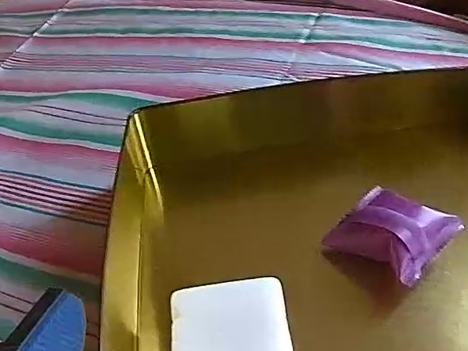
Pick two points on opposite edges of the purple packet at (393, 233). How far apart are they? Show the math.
Physical size ~ 5.6 cm
Edge pixels: (348, 212), (437, 254)
Size in the image = sqrt((437 - 348)**2 + (254 - 212)**2) = 98 px
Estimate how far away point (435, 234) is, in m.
0.26
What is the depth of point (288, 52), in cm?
46.4
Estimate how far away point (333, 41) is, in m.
0.48
